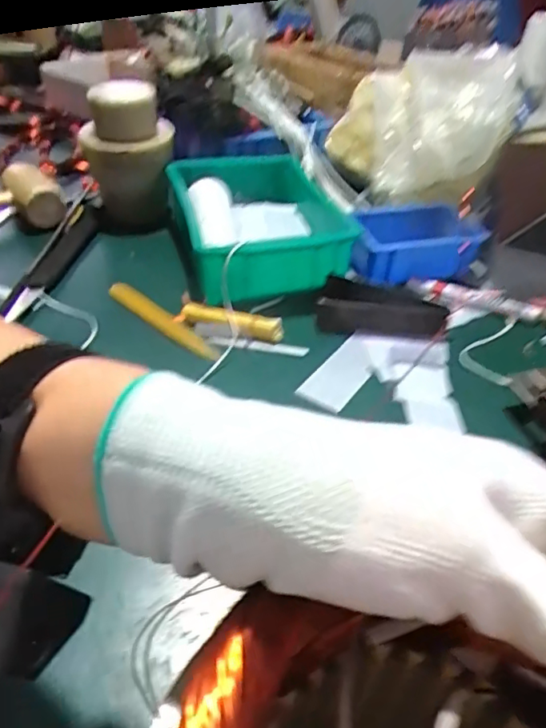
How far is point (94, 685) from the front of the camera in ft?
0.968

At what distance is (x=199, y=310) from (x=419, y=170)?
323 mm

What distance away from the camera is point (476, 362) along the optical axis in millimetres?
524

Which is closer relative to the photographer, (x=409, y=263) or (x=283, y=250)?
(x=283, y=250)

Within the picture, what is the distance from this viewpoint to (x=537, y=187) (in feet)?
1.818

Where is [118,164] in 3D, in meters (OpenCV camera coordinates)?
(-0.167, -0.215, 0.586)

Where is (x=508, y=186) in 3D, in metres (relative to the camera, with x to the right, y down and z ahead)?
(0.249, -0.188, 0.574)

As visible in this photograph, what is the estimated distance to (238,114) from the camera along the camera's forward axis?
0.720 m

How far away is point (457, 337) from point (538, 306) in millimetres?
109

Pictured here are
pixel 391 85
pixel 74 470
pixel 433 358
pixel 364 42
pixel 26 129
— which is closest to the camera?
pixel 74 470

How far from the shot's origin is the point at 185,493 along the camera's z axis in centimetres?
14.9

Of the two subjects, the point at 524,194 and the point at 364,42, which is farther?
the point at 364,42

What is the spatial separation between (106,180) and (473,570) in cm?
61.3

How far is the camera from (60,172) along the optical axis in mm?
771

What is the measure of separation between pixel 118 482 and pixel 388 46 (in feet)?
4.663

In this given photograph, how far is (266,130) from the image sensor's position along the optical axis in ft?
2.373

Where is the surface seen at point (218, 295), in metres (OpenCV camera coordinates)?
(-0.055, -0.069, 0.551)

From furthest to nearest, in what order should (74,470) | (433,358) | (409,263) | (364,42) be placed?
1. (364,42)
2. (409,263)
3. (433,358)
4. (74,470)

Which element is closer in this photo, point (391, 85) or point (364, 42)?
point (391, 85)

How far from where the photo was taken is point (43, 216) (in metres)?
0.658

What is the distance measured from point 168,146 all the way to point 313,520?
1.948 feet

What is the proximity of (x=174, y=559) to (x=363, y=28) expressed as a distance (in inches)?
51.82

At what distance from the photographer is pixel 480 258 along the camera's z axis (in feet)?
2.091
